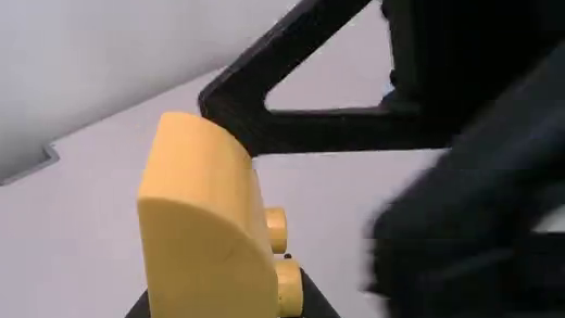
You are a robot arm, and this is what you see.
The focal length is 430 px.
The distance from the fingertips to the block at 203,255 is 0.038 metres.
